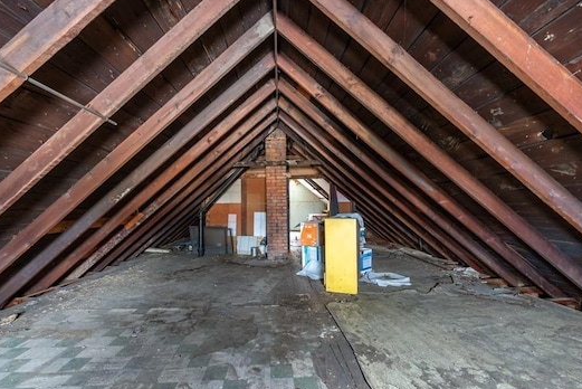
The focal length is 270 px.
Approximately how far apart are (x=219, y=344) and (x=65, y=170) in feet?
6.21

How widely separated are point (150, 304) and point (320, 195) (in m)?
7.04

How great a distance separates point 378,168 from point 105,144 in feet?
9.21

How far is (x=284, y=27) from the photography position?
2.11 m

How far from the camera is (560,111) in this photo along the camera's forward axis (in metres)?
1.27

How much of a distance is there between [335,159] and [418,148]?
222cm

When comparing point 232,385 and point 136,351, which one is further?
point 136,351

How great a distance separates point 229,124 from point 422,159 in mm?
2156

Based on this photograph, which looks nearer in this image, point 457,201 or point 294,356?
point 294,356

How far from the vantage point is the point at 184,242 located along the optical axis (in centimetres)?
730

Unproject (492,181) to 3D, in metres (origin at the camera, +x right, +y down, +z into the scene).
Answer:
(1.66, -0.10, 2.30)

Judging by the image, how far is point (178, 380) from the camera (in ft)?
5.42

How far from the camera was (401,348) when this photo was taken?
207cm

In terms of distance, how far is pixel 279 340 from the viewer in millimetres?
2155

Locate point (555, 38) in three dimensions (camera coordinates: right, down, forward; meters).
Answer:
(1.12, -0.66, 1.21)

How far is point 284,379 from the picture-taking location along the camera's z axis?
1.66 m

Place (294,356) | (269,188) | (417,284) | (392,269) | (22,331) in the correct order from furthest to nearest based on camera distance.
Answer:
(269,188), (392,269), (417,284), (22,331), (294,356)

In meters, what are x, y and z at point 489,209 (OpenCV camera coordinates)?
(1.67, 0.13, 2.33)

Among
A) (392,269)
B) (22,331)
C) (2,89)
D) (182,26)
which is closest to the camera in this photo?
(2,89)

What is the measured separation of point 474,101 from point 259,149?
4.93m

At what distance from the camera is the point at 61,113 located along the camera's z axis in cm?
167

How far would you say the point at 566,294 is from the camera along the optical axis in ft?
9.81

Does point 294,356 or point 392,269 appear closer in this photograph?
point 294,356
